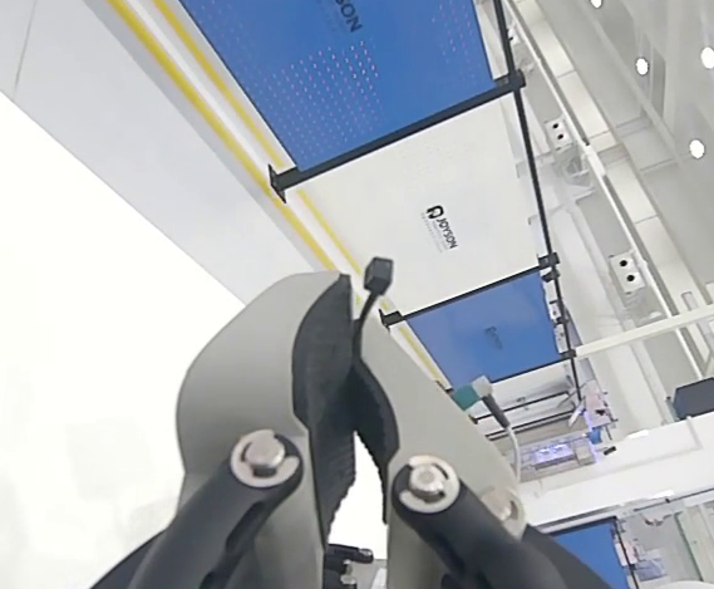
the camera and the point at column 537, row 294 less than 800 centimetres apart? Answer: Yes
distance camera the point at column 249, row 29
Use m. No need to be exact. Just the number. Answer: 2.15
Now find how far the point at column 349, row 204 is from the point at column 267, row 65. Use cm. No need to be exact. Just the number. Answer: 95
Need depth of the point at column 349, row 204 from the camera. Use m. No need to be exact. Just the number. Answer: 3.10
